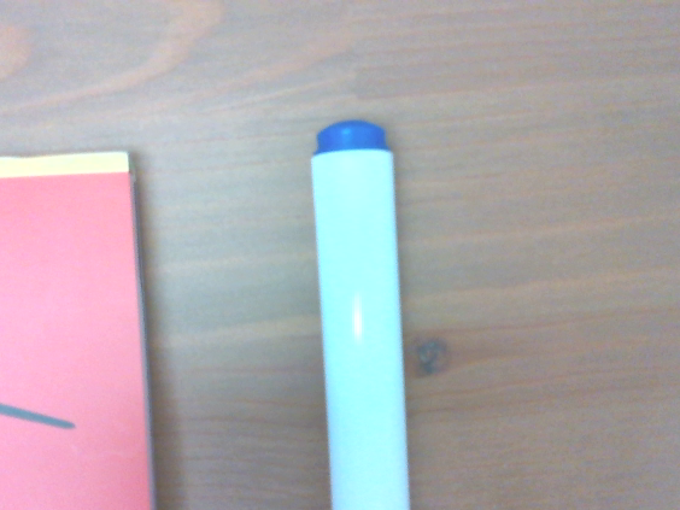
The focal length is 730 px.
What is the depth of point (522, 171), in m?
0.145
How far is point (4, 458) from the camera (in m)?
0.136
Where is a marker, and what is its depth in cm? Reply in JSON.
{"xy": [355, 201], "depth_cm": 12.8}
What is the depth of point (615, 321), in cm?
14.7
